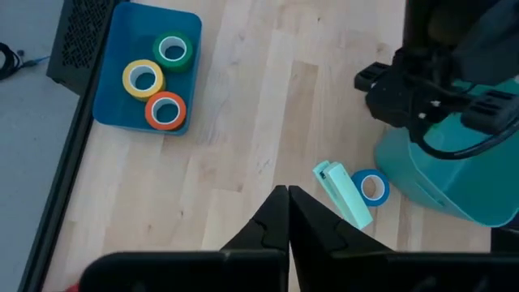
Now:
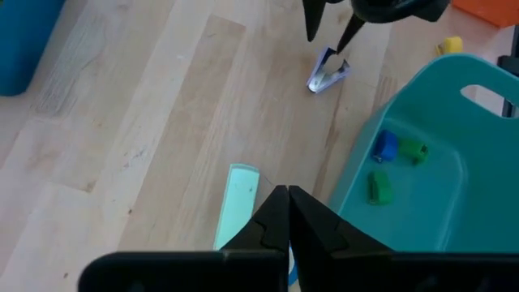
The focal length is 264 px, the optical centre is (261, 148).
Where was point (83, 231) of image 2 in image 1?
[242, 217]
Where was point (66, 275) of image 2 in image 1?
hidden
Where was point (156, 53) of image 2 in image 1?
[263, 92]
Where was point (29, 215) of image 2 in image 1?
[207, 211]
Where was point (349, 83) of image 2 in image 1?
hidden
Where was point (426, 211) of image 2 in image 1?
[453, 176]
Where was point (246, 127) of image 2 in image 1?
[331, 136]
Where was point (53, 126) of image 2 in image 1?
[208, 151]
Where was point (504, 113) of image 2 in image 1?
hidden
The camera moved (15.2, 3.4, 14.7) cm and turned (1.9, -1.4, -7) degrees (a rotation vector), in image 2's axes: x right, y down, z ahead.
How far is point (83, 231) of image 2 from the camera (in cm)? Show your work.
In image 1: (242, 217)
Lens distortion: small
With the camera's turn undone = (242, 217) rotated by (-1.9, 1.4, 7) degrees = (239, 224)
Shift in x = 239 - 83 = 156 px
Pixels from centre = 239 - 261 = -22 px
Depth = (focal length * move right - pixels from centre * move ahead) / shift = (264 * 15.2 - (-22) * 14.7) / 156 = (4012.8 - (-323.4)) / 156 = 4336.2 / 156 = 27.8 cm
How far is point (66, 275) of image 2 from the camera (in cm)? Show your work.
In image 1: hidden, so can't triangulate
Depth by eye ~ 26.4 cm
